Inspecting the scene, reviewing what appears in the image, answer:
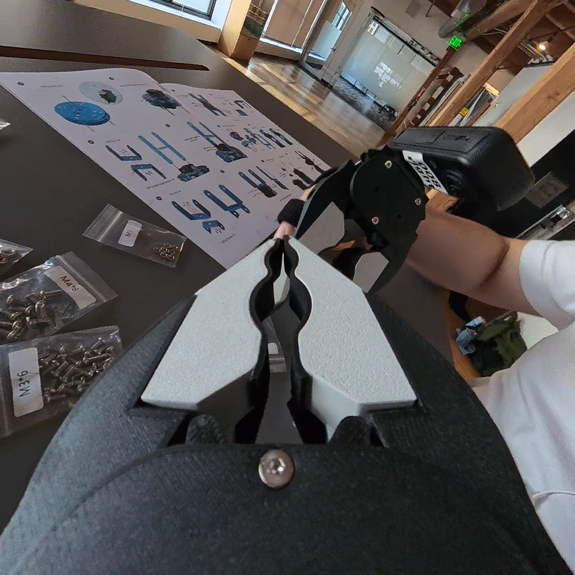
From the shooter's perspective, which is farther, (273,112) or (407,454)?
(273,112)

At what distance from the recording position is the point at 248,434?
0.177 meters

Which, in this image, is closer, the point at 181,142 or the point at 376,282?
the point at 376,282

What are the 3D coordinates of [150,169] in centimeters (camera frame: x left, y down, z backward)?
(13.7, -12.0, -28.0)

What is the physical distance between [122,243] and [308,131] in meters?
0.582

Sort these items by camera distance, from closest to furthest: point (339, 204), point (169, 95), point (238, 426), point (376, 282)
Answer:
point (238, 426), point (339, 204), point (376, 282), point (169, 95)

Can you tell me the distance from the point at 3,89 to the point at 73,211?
0.161 meters

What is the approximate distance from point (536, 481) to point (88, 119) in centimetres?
48.9

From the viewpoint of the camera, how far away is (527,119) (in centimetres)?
196.0

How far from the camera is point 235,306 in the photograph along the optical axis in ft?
0.301

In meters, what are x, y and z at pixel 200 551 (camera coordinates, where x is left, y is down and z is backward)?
(0.012, 0.037, -0.044)

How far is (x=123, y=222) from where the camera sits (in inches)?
8.78

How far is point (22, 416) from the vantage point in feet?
0.432

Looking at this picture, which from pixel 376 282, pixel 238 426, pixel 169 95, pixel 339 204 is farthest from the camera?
pixel 169 95

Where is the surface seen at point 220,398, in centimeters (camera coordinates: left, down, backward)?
(1.5, 2.5, -6.8)

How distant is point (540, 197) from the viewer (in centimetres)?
412.4

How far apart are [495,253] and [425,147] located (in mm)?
263

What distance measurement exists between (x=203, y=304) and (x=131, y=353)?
2.4 cm

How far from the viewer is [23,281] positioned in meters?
0.157

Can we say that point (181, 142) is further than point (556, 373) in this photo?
Yes

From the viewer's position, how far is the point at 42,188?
0.205m

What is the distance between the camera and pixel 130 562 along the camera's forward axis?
0.043 metres
